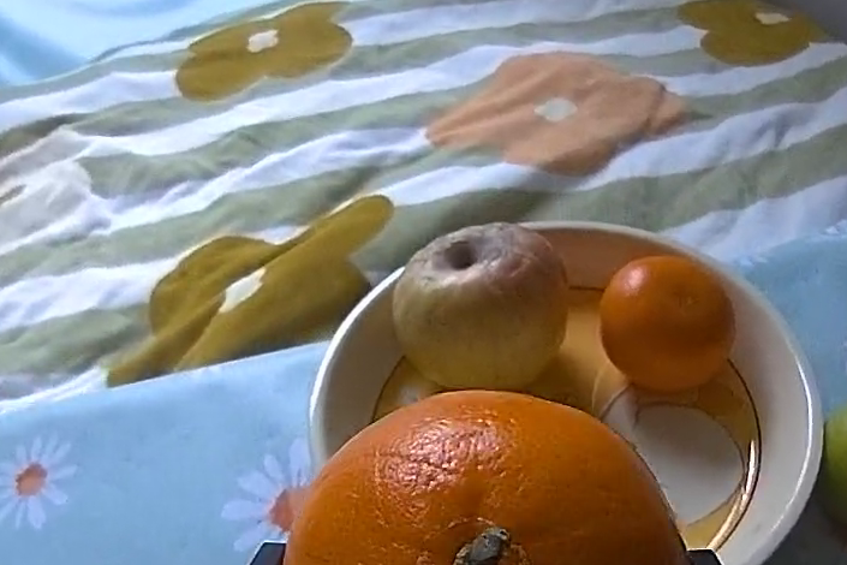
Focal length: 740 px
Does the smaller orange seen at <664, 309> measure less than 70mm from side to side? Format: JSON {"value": true}
